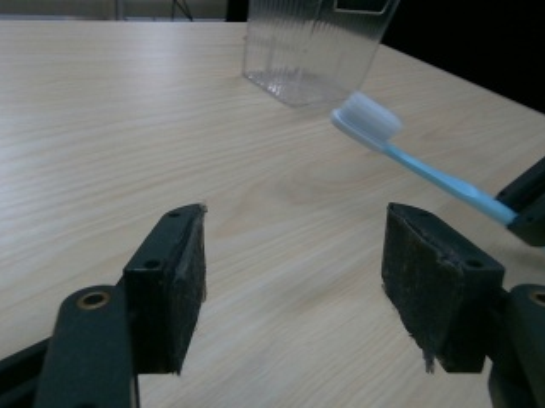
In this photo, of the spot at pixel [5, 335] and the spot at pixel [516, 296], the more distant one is the spot at pixel [5, 335].
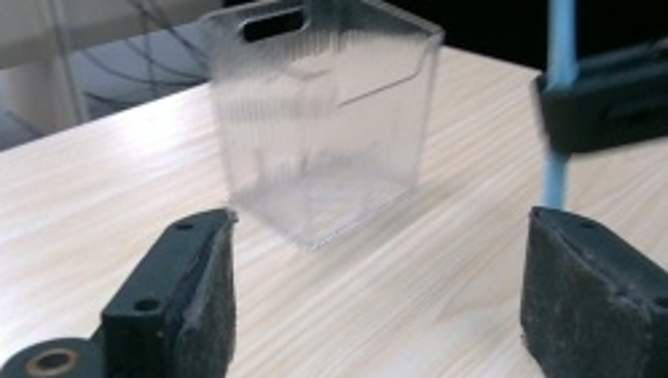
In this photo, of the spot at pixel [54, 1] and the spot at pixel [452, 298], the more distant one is the spot at pixel [54, 1].
